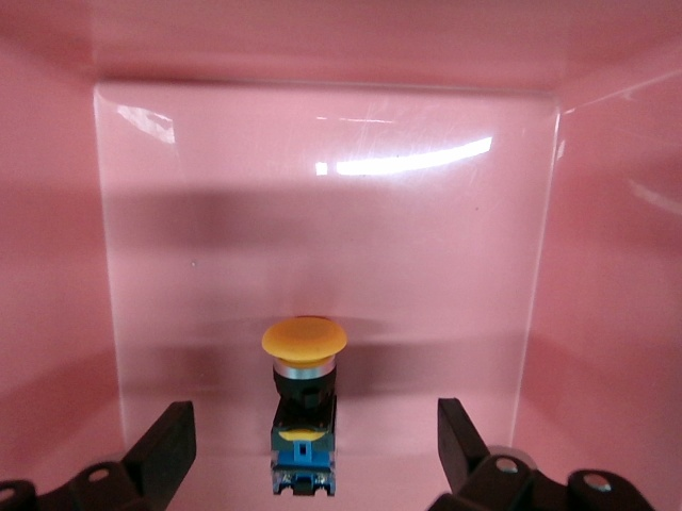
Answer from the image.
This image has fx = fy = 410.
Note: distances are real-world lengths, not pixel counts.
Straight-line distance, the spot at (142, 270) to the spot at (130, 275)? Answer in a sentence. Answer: The distance separating the spot at (142, 270) and the spot at (130, 275) is roughly 0.7 centimeters.
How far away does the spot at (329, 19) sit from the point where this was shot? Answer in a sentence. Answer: From the viewpoint of this photo, the spot at (329, 19) is 12.1 centimeters away.
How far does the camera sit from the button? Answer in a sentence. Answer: Seen from the camera, the button lies at a depth of 18.9 centimeters.
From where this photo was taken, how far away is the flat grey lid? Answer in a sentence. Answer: This photo doesn't show any flat grey lid.
